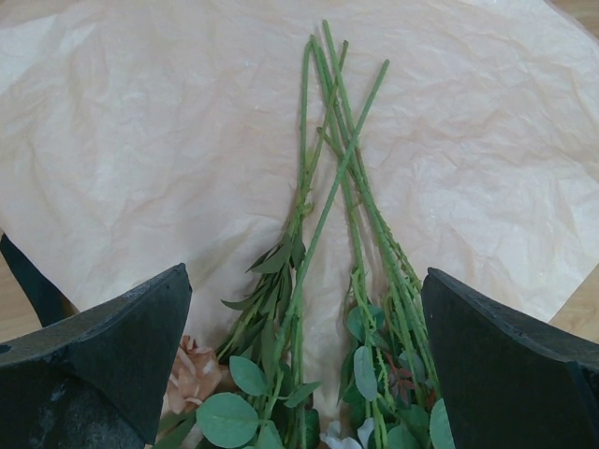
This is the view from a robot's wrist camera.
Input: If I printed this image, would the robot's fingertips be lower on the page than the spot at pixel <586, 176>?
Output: Yes.
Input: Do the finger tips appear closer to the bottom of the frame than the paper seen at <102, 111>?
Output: Yes.
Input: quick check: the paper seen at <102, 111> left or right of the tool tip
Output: To center on the paper seen at <102, 111>, the arm must translate left.
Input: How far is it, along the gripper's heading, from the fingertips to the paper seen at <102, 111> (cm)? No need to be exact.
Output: For the fingertips to be even with the paper seen at <102, 111>, the arm must advance 20 centimetres.
